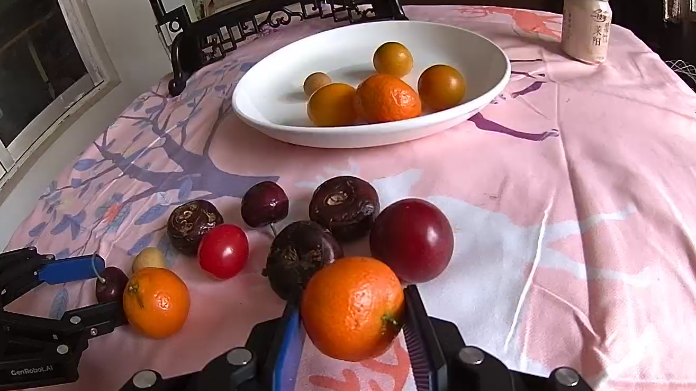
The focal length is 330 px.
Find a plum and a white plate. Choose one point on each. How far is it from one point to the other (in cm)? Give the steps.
Plum: at (412, 236), depth: about 13.9 cm
White plate: at (270, 102), depth: about 29.7 cm
Gap in the image plane: about 15.9 cm
Depth gap = 29.7 - 13.9 = 15.8 cm
Distance = sqrt(gap in the image plane^2 + depth gap^2) = sqrt(15.9^2 + 15.8^2) = 22.4 cm
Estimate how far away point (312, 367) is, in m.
0.14
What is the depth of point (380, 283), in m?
0.10
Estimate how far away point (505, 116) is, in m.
0.23
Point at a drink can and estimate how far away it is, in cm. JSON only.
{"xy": [588, 14], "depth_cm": 24.9}
